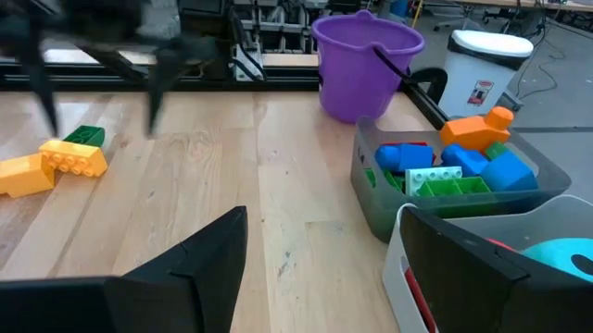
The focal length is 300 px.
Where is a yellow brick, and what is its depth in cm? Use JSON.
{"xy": [77, 158], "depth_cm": 33.8}
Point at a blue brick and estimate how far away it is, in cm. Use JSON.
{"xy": [507, 175], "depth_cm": 28.6}
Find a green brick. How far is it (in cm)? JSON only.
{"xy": [87, 135], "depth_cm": 38.3}
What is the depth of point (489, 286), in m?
0.064
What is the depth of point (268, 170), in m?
0.389
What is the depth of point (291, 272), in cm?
28.3
